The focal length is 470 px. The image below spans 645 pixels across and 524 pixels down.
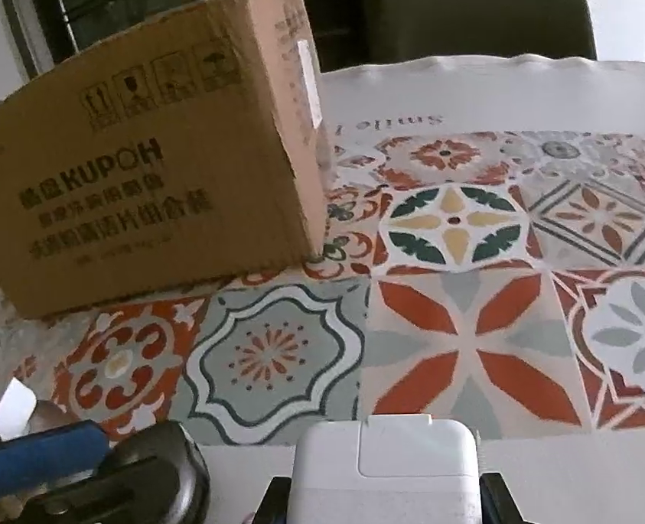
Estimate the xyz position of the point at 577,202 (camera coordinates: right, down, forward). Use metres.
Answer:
(0.157, -0.044, 0.267)

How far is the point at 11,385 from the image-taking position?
177 millimetres

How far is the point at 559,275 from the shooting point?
8.57 inches

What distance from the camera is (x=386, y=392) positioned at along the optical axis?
0.608ft

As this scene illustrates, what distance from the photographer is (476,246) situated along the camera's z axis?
0.817 ft

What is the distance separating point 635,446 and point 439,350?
0.302 feet

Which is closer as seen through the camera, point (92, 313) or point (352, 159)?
point (92, 313)

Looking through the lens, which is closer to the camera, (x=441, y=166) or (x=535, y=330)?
(x=535, y=330)

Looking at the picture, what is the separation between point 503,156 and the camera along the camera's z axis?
332 mm

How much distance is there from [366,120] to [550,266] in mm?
273

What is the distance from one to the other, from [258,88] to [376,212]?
12.5 centimetres

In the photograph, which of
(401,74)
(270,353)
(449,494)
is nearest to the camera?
(449,494)

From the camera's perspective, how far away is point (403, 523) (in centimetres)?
8.4

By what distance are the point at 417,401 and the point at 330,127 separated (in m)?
0.33

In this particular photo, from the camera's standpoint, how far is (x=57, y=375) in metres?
0.25

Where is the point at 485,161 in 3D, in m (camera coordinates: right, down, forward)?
(0.117, -0.079, 0.331)

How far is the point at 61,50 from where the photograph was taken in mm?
1569

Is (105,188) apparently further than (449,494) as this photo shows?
Yes

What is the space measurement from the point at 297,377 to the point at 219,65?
14.4 cm

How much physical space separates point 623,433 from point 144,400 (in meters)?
0.21

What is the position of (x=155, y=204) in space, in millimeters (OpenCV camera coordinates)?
(-89, -34, 242)

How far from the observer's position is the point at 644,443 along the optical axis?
5.32 inches

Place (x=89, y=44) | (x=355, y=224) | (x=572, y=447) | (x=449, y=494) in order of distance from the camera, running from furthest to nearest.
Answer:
(x=89, y=44), (x=355, y=224), (x=572, y=447), (x=449, y=494)
